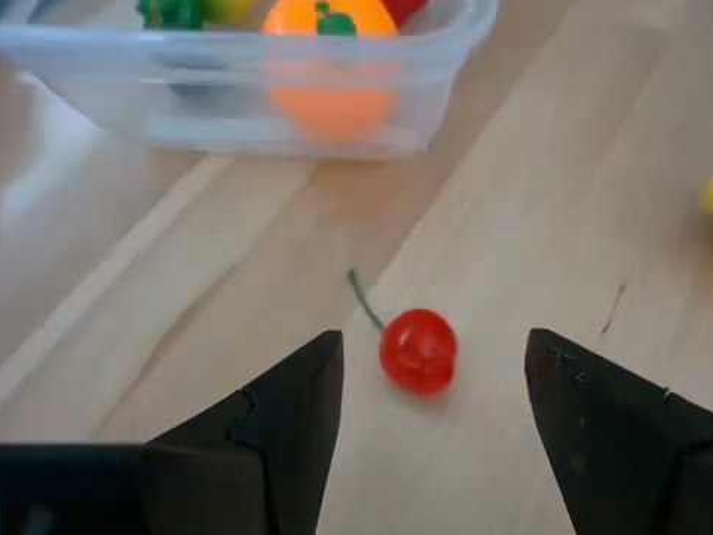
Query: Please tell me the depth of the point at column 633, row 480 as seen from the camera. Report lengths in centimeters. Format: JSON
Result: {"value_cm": 7}
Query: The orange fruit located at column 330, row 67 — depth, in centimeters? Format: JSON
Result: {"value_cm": 13}
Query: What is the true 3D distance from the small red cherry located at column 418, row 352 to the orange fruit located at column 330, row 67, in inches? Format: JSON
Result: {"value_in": 3}
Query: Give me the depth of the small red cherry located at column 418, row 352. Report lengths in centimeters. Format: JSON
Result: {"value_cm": 14}
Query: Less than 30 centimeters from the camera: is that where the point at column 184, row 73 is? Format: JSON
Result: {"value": true}
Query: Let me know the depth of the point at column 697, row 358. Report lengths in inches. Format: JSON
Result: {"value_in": 6}
